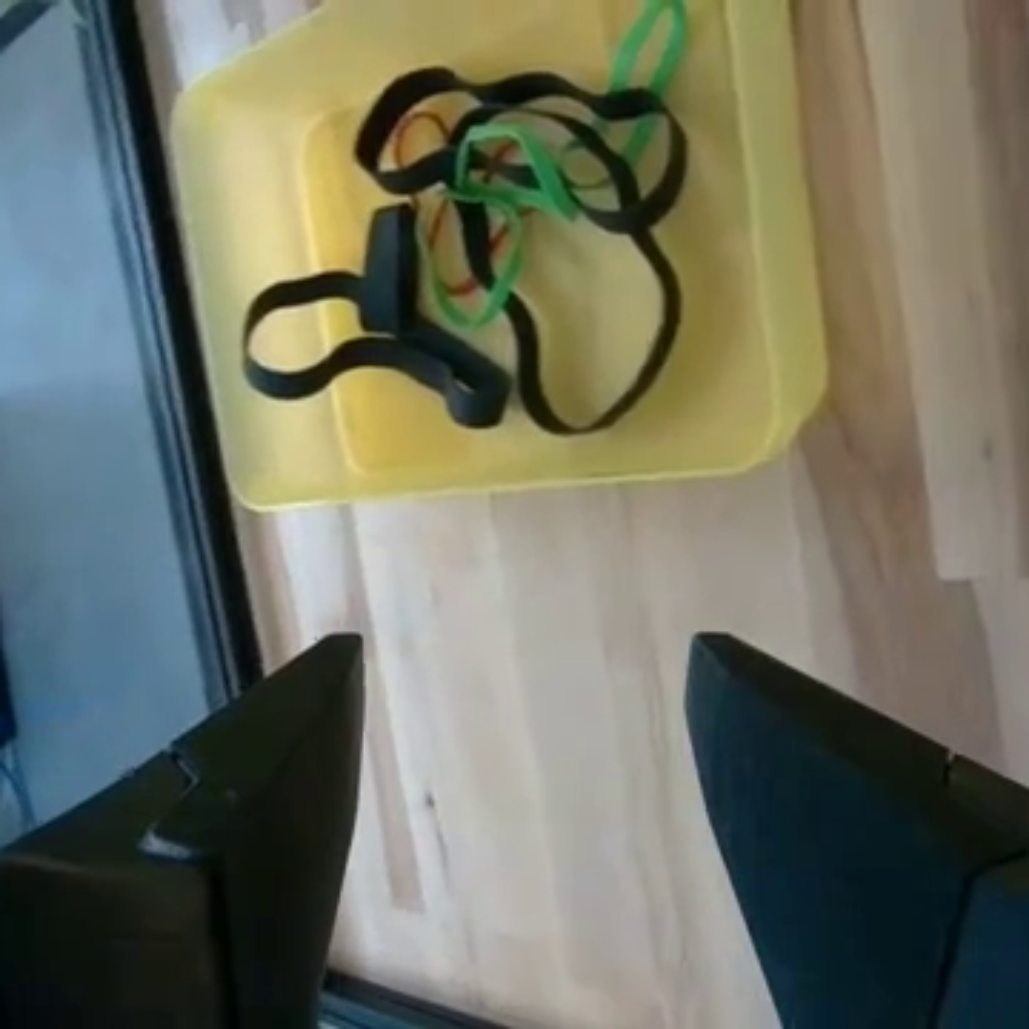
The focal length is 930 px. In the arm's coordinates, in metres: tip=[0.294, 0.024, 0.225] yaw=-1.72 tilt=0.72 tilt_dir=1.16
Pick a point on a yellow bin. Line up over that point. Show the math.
Yellow bin: pixel (278, 198)
Spot straight below the gripper: (985, 480)
Error right in the picture ≈ -0.310 m
Error up in the picture ≈ 0.114 m
Picture right, in the arm's axes = (cos(yaw), sin(yaw)) = (cos(-1.72), sin(-1.72)) = (-0.149, -0.989)
Picture up, in the arm's axes = (-sin(yaw), cos(yaw)) = (0.989, -0.149)
Move = error right * picture right + error up * picture up = -0.310 * (-0.149, -0.989) + 0.114 * (0.989, -0.149) = (0.159, 0.290) m
Goal = tip + move = (0.294, 0.024) + (0.159, 0.290) = (0.453, 0.314) m
Length of the move = sqrt(0.159^2 + 0.290^2) = 0.331 m
Lined up to begin with (within 0.02 m)? 0.331 >= 0.02, so no
